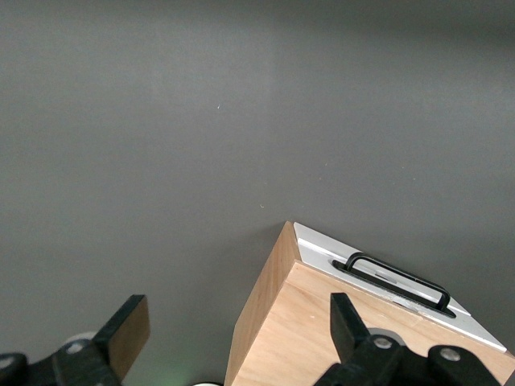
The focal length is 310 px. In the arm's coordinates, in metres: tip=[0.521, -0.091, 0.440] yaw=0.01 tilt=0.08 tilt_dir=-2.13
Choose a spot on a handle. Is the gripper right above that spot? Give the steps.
Handle: at (356, 256)
Going straight down, the gripper lands at: (264, 193)
Gap right in the picture ≈ 0.138 m
Gap up in the picture ≈ -0.074 m
Picture right, in the arm's axes = (cos(yaw), sin(yaw)) = (cos(0.01), sin(0.01)) = (1.000, 0.010)
Picture up, in the arm's axes = (-sin(yaw), cos(yaw)) = (-0.010, 1.000)
Move = gap right · picture right + gap up · picture up = 0.138 · (1.000, 0.010) + (-0.074) · (-0.010, 1.000) = (0.139, -0.073) m
Target = tip + move = (0.521, -0.091) + (0.139, -0.073) = (0.660, -0.164) m
Length of the move = √(0.139² + (-0.073)²) = 0.157 m
Lined up (within 0.02 m)? 0.157 ≥ 0.02, so no
